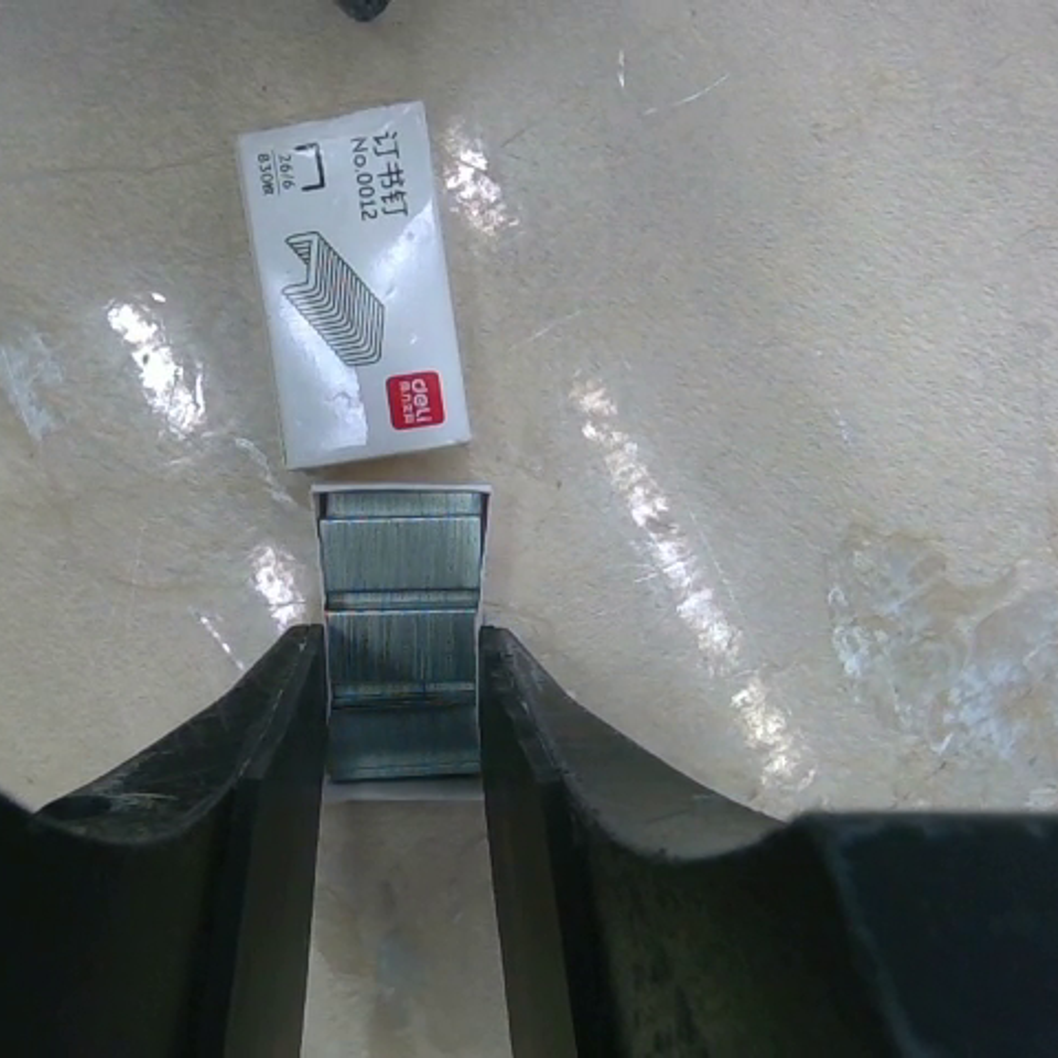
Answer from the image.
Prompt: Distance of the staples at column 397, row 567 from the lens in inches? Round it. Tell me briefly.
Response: About 6 in from the camera.

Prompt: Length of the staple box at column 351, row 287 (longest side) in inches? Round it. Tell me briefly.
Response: Roughly 2 in.

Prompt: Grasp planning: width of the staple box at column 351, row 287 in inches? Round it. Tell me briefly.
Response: Probably around 1 in.

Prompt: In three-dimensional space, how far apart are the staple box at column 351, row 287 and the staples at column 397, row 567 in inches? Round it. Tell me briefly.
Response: Around 2 in.

